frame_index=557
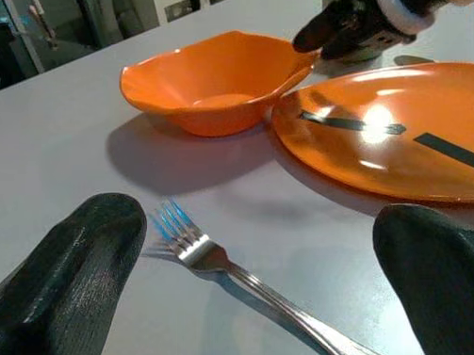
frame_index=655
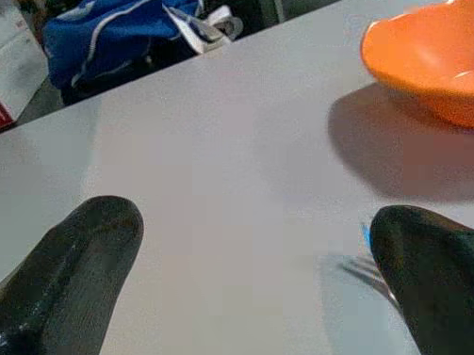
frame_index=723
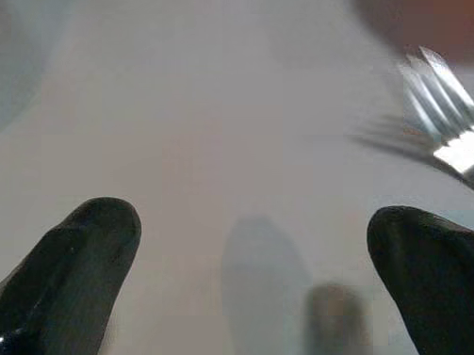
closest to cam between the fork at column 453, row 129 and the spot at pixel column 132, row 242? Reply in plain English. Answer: The spot at pixel column 132, row 242 is closer to the camera.
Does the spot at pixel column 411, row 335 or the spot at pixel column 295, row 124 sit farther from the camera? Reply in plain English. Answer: That would be the spot at pixel column 295, row 124.
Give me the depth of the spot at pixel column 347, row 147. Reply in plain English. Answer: Estimated at 165 millimetres.
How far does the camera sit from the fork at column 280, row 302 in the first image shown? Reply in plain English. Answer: Maybe 216 millimetres.
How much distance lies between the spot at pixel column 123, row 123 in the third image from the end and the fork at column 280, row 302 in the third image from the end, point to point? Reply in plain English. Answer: They're about 293 millimetres apart.
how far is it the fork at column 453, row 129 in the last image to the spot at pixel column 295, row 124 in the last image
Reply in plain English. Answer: Straight line: 66 millimetres.
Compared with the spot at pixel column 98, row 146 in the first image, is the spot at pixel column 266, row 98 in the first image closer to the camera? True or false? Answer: True
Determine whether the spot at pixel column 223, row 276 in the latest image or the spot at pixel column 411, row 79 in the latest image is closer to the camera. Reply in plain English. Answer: The spot at pixel column 223, row 276 in the latest image is in front.
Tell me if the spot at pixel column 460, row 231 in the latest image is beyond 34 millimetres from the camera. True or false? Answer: True
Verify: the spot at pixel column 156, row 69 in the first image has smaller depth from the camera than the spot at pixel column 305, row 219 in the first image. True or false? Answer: False
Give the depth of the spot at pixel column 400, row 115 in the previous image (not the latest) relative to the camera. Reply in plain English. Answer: 324 millimetres, roughly.
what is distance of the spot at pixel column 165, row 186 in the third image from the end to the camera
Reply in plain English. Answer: Somewhere near 322 millimetres.
